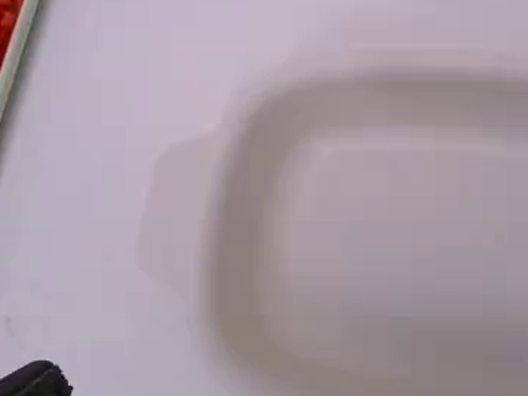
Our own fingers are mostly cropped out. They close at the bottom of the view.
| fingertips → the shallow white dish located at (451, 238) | 6 inches. |
